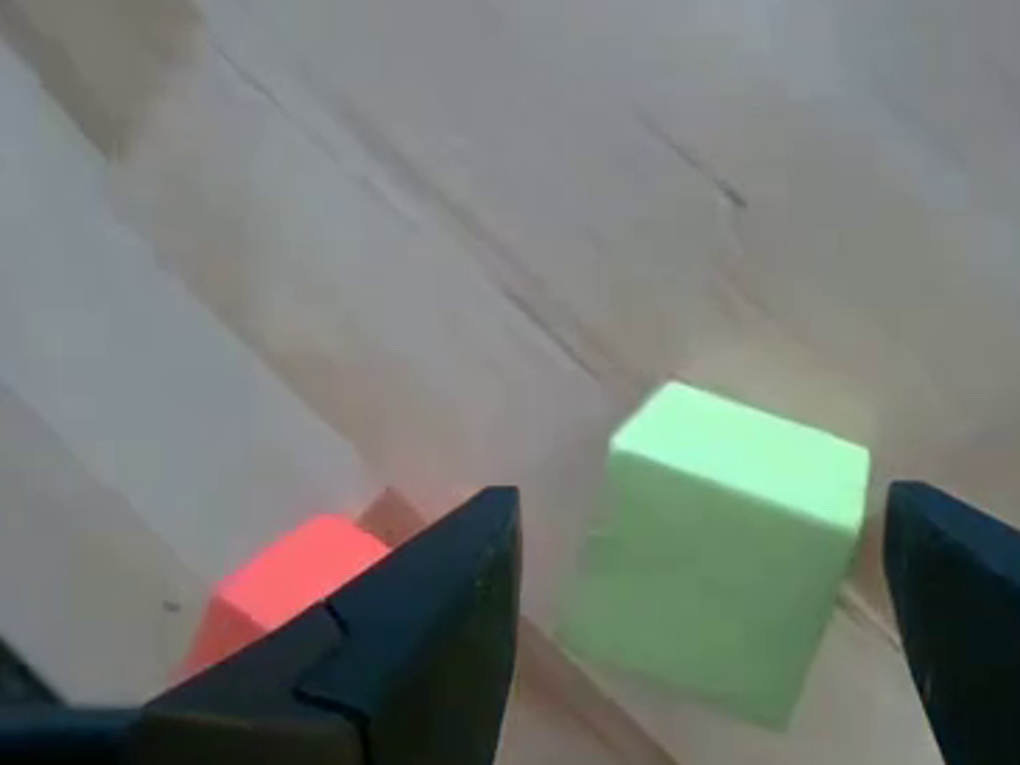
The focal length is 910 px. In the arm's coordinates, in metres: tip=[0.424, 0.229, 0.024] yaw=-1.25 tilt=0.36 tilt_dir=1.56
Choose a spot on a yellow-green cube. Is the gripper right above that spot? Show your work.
Yellow-green cube: at (714, 548)
Going straight down, the gripper lands at: (714, 516)
Gap right in the picture ≈ 0.003 m
Gap up in the picture ≈ 0.002 m
Picture right, in the arm's axes = (cos(yaw), sin(yaw)) = (cos(-1.25), sin(-1.25)) = (0.315, -0.949)
Picture up, in the arm's axes = (-sin(yaw), cos(yaw)) = (0.949, 0.315)
Move = gap right × picture right + gap up × picture up = 0.003 × (0.315, -0.949) + 0.002 × (0.949, 0.315) = (0.003, -0.002) m
Target = tip + move = (0.424, 0.229) + (0.003, -0.002) = (0.427, 0.227) m
Distance to move = √(0.003² + (-0.002)²) = 0.004 m
Lined up (within 0.02 m)? 0.004 < 0.02, so yes
